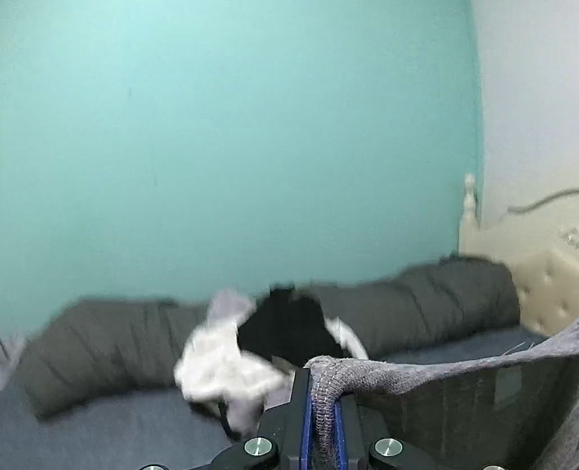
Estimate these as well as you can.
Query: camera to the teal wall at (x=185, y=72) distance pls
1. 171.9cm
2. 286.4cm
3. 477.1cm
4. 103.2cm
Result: 4. 103.2cm
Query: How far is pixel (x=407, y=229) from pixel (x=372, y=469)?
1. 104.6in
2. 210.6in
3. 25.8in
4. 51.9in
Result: 4. 51.9in
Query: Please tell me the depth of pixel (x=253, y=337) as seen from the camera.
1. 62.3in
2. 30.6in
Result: 2. 30.6in
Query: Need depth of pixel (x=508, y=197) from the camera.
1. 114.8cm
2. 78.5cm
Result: 1. 114.8cm
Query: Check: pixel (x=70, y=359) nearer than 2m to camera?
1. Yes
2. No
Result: 1. Yes
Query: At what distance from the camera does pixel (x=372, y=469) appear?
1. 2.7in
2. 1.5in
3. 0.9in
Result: 1. 2.7in
